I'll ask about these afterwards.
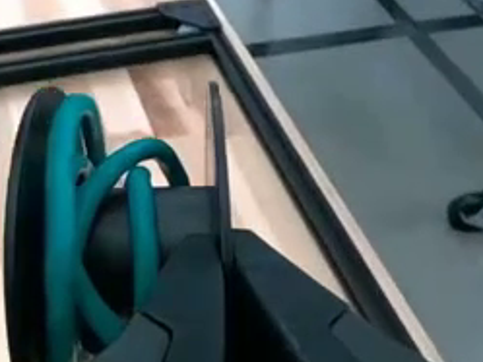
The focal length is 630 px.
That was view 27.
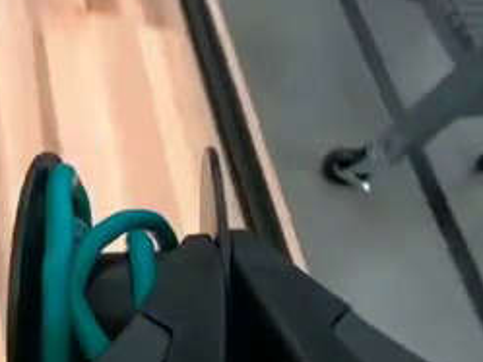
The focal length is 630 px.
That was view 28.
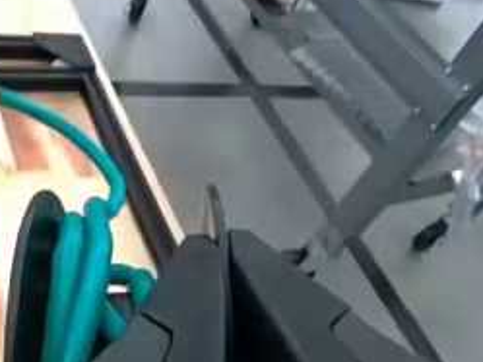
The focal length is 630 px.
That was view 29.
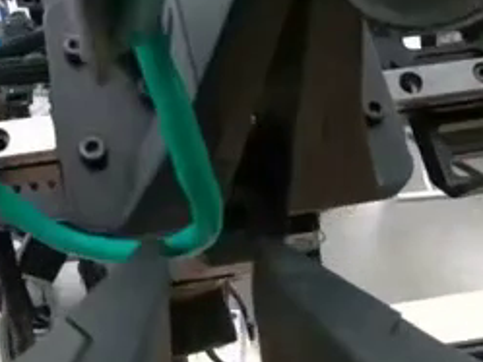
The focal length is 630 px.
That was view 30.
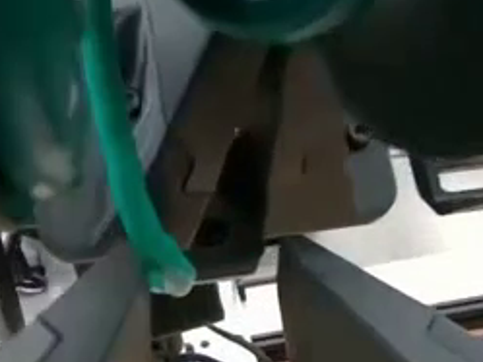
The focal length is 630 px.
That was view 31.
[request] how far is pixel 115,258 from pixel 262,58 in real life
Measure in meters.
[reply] 0.04
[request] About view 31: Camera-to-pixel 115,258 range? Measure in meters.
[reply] 0.09
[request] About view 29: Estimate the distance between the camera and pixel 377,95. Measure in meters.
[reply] 1.57
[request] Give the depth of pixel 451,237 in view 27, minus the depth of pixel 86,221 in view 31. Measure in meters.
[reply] 1.50
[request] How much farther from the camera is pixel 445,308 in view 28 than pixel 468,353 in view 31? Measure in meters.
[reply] 1.59
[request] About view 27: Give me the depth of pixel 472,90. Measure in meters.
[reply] 2.02
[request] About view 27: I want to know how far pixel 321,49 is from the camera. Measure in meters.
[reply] 2.07
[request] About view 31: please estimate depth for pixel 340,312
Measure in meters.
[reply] 0.08
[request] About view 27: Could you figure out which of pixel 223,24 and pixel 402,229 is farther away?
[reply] pixel 402,229
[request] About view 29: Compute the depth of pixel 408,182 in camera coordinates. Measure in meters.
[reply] 1.46
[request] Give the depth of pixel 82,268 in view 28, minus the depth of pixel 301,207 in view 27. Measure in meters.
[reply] -0.47
